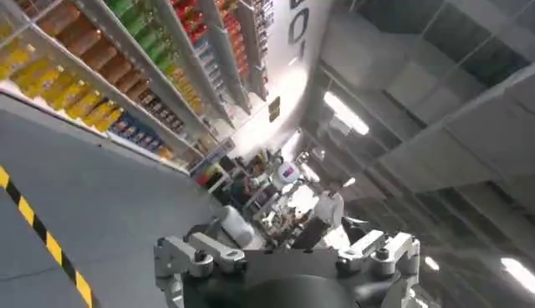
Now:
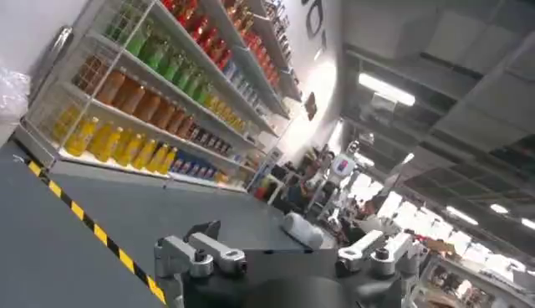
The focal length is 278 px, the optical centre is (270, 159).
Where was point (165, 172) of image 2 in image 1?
[104, 131]
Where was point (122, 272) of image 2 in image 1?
[15, 220]
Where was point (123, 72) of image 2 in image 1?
[79, 7]
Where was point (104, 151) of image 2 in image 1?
[34, 87]
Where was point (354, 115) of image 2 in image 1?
[312, 129]
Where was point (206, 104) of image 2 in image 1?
[168, 73]
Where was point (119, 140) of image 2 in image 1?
[55, 80]
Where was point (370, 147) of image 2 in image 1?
[319, 163]
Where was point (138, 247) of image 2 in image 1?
[45, 198]
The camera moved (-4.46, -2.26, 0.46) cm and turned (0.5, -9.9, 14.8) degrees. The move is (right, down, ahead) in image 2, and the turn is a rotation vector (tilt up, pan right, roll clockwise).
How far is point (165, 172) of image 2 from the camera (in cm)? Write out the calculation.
In image 1: (104, 131)
Lens distortion: small
Without the rotation = (104, 131) rotated by (-0.5, 9.9, -14.8) degrees = (162, 170)
Disparity in x = 162 - 165 = -3 px, too small to triangulate
Depth ≈ 234.6 cm
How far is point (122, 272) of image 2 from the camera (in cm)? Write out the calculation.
In image 1: (15, 220)
Lens distortion: small
Without the rotation = (15, 220) rotated by (-0.5, 9.9, -14.8) degrees = (111, 265)
Disparity in x = 111 - 122 = -11 px
Pixels from centre = 111 - 270 = -159 px
Depth = (focal length · move right - pixels from centre · move ahead) / disparity = (278 · (-4.46) - (-159) · 0.46) / (-11) = (-1239.88 - (-73.14)) / (-11) = -1166.74 / (-11) = 106.1 cm
